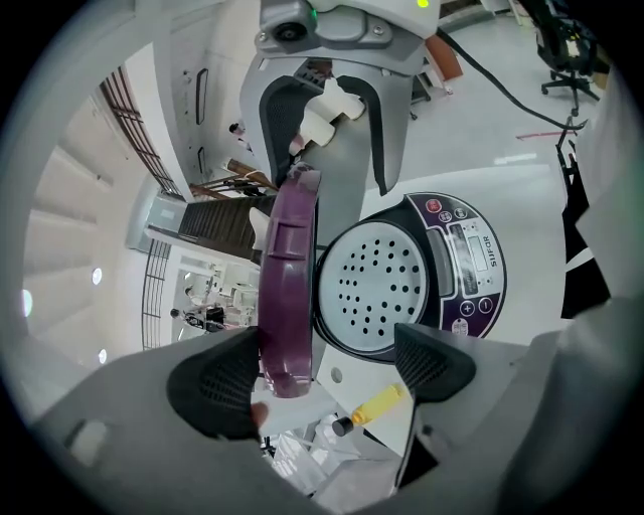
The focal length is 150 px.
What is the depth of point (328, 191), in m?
1.879
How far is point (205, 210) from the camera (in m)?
3.435
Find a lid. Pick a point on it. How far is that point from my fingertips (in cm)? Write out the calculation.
Where the fingertips would meet: at (334, 323), depth ≈ 11.0 cm
Lid: at (291, 271), depth ≈ 9.1 cm
Ahead = object depth - fingertip depth = 9.1 - 11.0 = -1.9 cm
Right of the fingertips ≈ -2.8 cm
Down from the fingertips ≈ -4.3 cm
Straight-line distance = √(ahead² + right² + down²) = √((-1.9)² + (-2.8)² + (-4.3)²) = 5.5 cm
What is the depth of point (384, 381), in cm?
32.0
